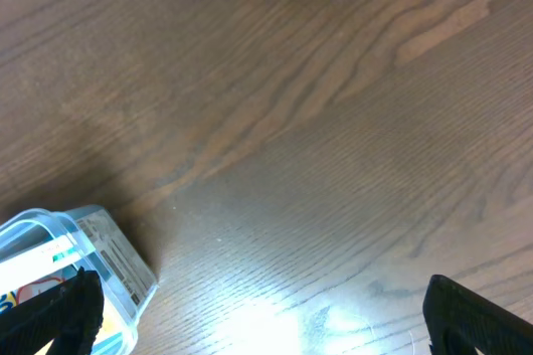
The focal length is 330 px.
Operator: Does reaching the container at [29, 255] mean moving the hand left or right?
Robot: Left
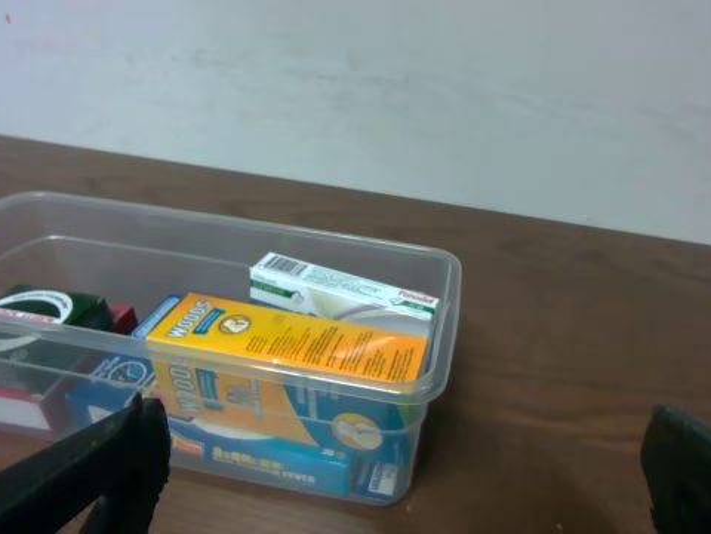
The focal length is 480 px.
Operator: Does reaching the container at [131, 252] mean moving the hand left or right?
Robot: Left
